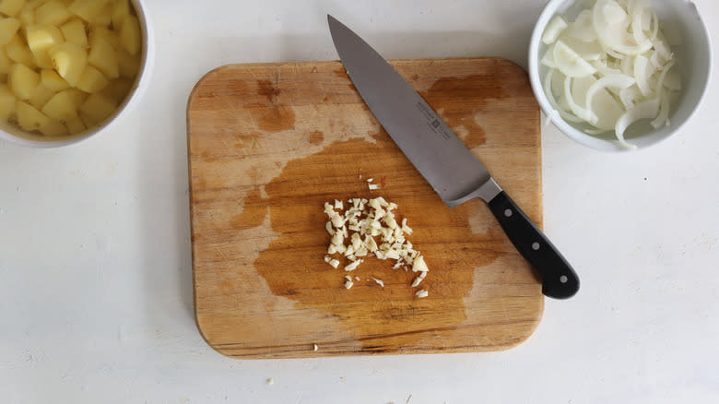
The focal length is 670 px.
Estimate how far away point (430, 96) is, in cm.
61.1
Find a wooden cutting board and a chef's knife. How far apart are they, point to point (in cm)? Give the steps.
Wooden cutting board: at (334, 158), depth ≈ 61.4 cm
Chef's knife: at (446, 156), depth ≈ 60.1 cm
Gap across the image ≈ 10.2 cm
Depth gap = 61.4 − 60.1 = 1.3 cm
Total distance = √(gap across the image² + depth gap²) = √(10.2² + 1.3²) = 10.3 cm
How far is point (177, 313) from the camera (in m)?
0.642
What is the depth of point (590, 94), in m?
0.568
